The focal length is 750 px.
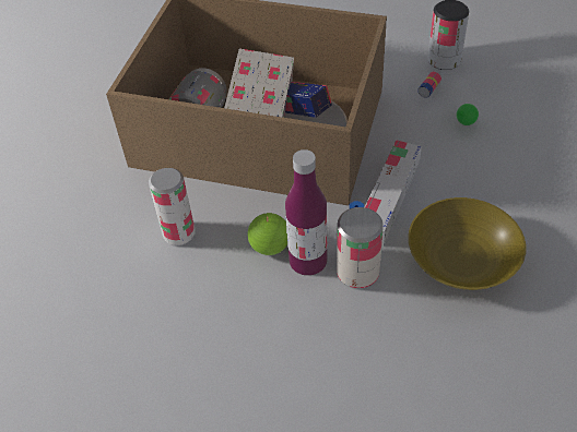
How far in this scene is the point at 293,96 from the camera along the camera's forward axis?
1265 mm

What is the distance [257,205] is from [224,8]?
1.272ft

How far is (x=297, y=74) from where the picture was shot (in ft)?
4.78

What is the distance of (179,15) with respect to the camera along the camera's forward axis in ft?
4.67

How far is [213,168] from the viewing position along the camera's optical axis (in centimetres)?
128.0

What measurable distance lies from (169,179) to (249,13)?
41.4cm

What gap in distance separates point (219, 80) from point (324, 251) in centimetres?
40.8

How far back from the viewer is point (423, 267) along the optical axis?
1.12 m

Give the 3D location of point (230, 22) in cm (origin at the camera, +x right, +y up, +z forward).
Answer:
(-10.9, 36.2, 140.5)

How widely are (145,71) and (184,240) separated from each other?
0.32m

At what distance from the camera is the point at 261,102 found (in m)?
1.25

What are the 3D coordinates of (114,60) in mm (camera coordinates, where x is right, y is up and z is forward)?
(-355, 317, 1539)

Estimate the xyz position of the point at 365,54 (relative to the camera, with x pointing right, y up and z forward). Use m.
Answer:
(0.141, 0.297, 1.377)

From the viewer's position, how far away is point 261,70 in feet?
4.20

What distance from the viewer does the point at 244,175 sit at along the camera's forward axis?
127.2 centimetres

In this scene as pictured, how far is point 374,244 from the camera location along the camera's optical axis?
1.07m
